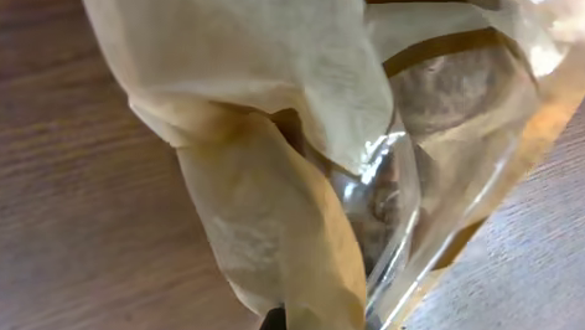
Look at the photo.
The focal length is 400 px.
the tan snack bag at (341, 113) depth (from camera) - 91 mm
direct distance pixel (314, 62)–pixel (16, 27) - 72 mm
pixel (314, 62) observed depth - 94 mm
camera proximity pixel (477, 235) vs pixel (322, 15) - Pixel (322, 15)
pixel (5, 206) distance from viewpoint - 108 mm
